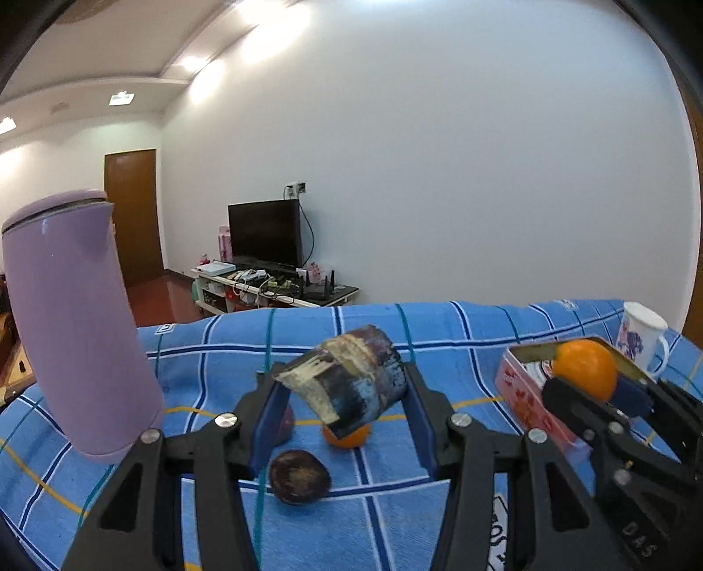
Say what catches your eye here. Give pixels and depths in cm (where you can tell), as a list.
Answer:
- tall lilac jug [74, 325]
- dark round fruit [298, 476]: 15.2 cm
- tin [523, 395]: 21.2 cm

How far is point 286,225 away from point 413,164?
0.874 m

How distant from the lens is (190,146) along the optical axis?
93.83 inches

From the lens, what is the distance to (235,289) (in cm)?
178.5

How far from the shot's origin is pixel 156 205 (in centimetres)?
317.8

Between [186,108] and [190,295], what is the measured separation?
242.4cm

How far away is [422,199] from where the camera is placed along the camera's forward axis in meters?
1.268

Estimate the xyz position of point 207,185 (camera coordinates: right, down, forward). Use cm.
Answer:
(-140.2, -118.5, 232.5)

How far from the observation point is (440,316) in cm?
31.9

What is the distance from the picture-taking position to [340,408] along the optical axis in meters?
0.087

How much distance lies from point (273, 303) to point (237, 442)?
5.103 feet

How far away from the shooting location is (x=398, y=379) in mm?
99

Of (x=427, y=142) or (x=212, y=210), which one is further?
(x=212, y=210)

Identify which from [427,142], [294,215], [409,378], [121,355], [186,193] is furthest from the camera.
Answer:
[186,193]

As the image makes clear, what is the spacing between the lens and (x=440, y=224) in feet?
4.129

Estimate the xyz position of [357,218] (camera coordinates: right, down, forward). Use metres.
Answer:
(0.080, -0.479, 1.513)

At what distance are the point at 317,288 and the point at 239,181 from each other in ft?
4.283

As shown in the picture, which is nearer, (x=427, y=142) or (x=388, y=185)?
(x=427, y=142)
